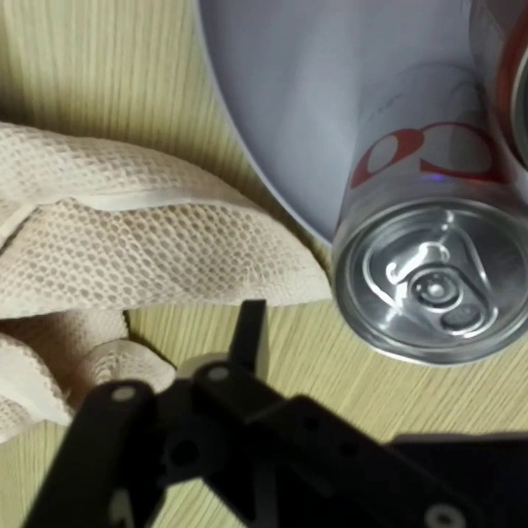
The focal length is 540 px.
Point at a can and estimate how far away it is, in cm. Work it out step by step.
Pixel: (441, 276)
Endpoints: (333, 261), (509, 185)
Size in the image = √((509 - 333)² + (261 - 185)²) = 192 px
Real size ≈ 4.7 cm
Depth = focal length · real size / size in the image = 540 · 4.7 / 192 = 13.2 cm
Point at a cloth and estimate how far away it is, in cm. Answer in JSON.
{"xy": [21, 229], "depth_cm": 26.9}
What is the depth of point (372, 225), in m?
0.13
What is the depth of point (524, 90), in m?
0.11
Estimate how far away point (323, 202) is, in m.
0.24
